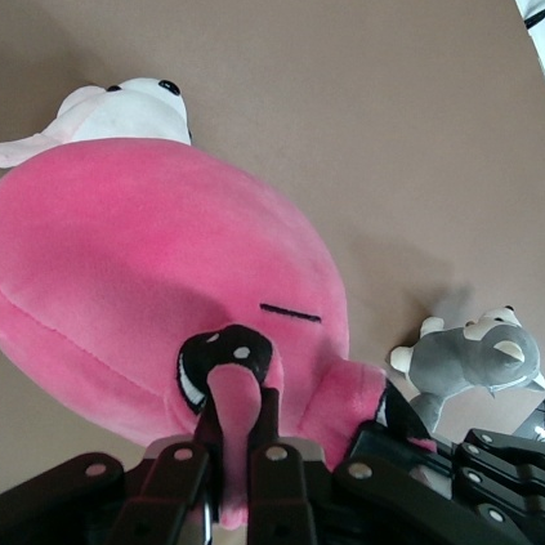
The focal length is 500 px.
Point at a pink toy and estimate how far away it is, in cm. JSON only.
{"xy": [144, 277], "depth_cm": 19.6}
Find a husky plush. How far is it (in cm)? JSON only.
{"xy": [491, 352], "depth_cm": 68.8}
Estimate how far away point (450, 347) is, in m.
0.73
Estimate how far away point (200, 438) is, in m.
0.13
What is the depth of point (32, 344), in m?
0.18
